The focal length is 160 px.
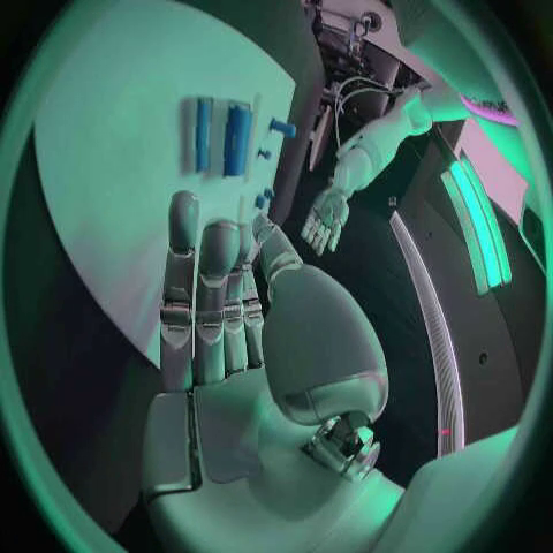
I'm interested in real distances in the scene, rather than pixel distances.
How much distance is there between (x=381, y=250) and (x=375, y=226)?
0.492 m

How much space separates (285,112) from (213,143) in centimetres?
23.2

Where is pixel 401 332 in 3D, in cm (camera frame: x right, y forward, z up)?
(116.0, 109.2, -41.4)

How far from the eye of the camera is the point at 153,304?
135mm

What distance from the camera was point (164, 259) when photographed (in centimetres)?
13.4

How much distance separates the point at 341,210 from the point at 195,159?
0.365m

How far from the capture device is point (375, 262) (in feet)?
4.996

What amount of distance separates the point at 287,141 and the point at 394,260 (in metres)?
2.038

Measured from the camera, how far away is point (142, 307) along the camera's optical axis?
119 mm

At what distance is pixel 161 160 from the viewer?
90 millimetres

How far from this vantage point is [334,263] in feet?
4.394

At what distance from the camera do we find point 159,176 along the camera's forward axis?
9.4 centimetres

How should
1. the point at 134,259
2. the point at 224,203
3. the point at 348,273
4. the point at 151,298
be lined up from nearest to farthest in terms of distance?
the point at 134,259, the point at 151,298, the point at 224,203, the point at 348,273

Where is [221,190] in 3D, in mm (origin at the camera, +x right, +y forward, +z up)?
(-68, 185, 89)

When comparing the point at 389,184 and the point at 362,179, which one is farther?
the point at 389,184

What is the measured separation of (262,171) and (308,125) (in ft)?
1.289

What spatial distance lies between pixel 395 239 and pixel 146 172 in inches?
113.72

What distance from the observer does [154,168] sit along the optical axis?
0.285 feet

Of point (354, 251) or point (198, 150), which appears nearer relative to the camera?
point (198, 150)

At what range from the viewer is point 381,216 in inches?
93.38

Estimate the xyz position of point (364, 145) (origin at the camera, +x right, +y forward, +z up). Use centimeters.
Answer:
(23.8, 31.1, 27.3)

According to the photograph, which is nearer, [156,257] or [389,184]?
[156,257]

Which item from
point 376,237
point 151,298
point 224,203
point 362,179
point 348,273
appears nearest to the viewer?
point 151,298
